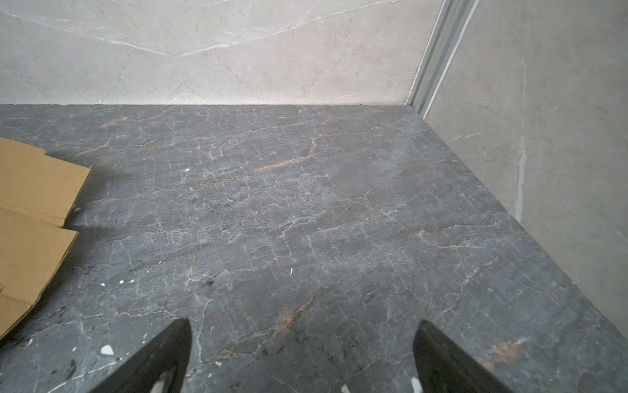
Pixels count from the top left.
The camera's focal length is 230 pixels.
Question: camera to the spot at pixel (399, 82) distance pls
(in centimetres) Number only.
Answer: 45.7

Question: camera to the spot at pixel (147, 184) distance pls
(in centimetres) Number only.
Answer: 24.7

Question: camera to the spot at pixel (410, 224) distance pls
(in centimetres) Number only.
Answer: 24.8

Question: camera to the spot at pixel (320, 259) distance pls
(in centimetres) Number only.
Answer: 20.9

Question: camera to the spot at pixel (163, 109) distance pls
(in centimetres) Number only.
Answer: 35.1

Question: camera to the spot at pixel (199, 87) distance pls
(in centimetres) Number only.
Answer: 39.3

